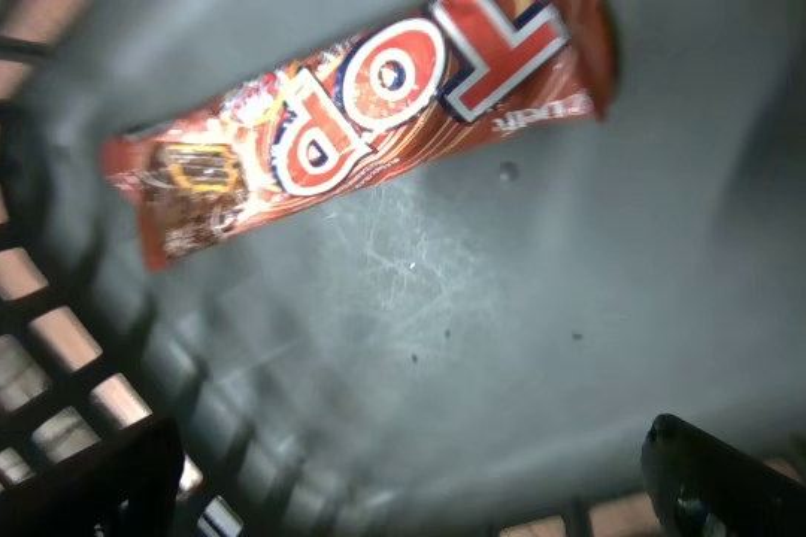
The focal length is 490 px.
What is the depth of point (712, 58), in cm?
13.1
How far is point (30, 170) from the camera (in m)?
0.195
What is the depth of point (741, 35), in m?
0.128
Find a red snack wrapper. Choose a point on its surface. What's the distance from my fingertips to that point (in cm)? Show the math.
Where the fingertips would meet: at (402, 440), depth: about 9.5 cm
Red snack wrapper: at (482, 67), depth: about 13.1 cm
Forward = object depth - fingertip depth = 13.1 - 9.5 = 3.6 cm
Right of the fingertips: about 2.1 cm
Down from the fingertips: about -8.8 cm
Distance = sqrt(forward^2 + right^2 + down^2) = sqrt(3.6^2 + 2.1^2 + (-8.8)^2) = 9.7 cm
